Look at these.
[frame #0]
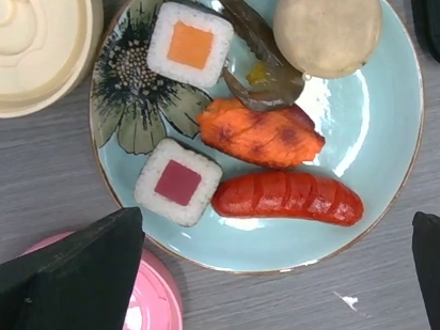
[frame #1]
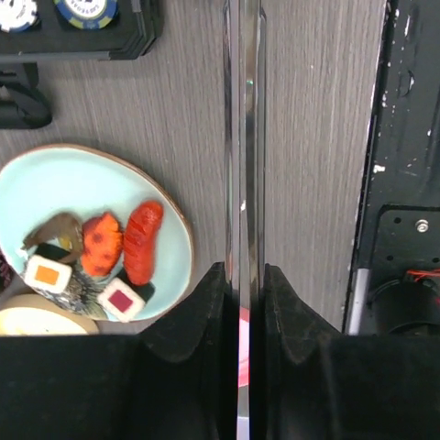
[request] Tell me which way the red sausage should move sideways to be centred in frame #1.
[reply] right
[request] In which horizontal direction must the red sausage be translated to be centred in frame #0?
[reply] left
